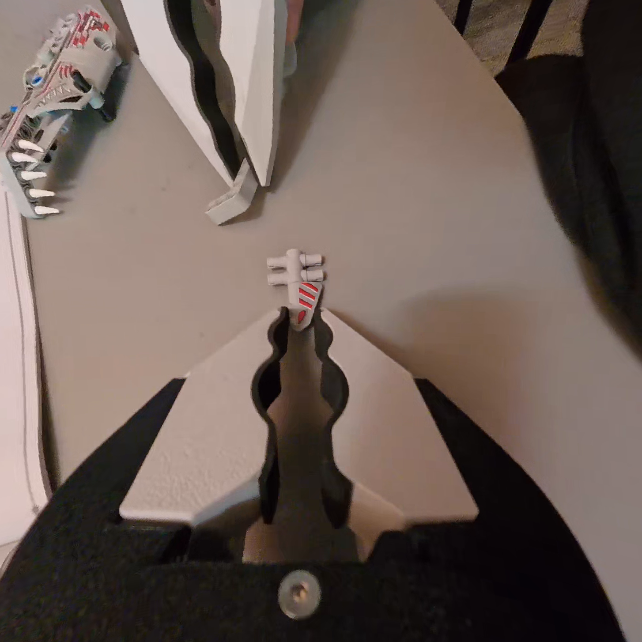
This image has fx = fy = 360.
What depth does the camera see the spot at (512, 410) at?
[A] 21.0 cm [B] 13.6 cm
[B]
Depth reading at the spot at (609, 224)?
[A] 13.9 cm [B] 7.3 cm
[A]
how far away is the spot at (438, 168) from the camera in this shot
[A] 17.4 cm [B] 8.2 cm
[A]
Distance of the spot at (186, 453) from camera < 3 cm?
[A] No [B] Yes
[A]
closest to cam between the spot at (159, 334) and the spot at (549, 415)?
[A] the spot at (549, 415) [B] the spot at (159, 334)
[A]
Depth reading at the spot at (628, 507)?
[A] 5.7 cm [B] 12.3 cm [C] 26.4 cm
[B]
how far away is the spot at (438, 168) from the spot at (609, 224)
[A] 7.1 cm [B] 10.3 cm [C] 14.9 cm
[A]
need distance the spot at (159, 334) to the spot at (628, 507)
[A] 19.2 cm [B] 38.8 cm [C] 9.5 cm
[A]
